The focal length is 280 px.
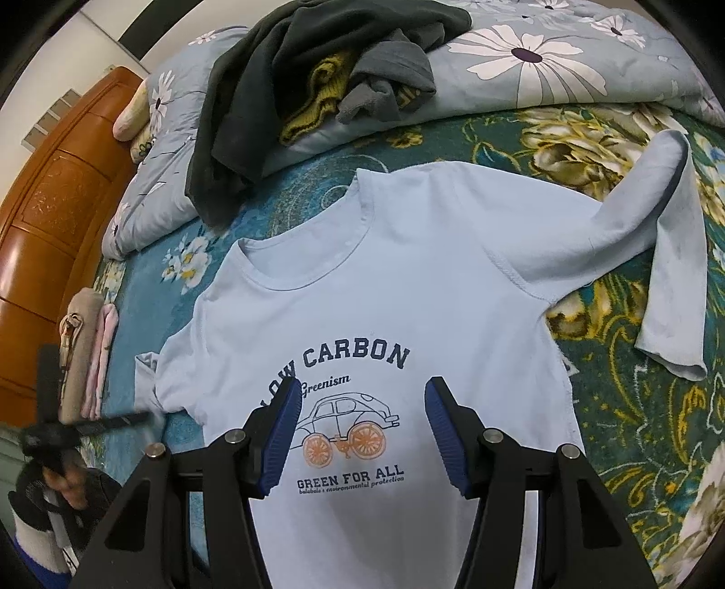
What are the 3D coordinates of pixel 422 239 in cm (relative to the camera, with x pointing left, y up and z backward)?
(-4.8, 5.5, -20.7)

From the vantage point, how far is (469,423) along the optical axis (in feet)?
0.274

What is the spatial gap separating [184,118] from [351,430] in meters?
0.871

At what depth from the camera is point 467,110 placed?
9.15 inches

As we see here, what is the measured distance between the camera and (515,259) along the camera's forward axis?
166mm

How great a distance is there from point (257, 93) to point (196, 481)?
0.335m

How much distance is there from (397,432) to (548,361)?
4.20 inches

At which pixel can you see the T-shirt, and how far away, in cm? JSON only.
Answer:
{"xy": [385, 290], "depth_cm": 20.7}

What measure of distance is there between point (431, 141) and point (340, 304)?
0.653ft

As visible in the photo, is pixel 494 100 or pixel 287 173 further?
pixel 287 173

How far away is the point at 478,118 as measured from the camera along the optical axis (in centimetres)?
23.5

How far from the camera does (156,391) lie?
0.275 metres

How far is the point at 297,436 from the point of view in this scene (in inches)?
7.66

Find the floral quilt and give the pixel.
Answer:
(544,59)

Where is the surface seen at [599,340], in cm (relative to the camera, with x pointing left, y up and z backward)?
(-15.8, -2.0, -13.4)

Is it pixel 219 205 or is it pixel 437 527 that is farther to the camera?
pixel 219 205

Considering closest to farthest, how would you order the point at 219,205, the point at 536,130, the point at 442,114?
the point at 536,130, the point at 442,114, the point at 219,205

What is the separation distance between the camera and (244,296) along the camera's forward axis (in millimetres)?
268

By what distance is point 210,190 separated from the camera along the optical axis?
28.7cm
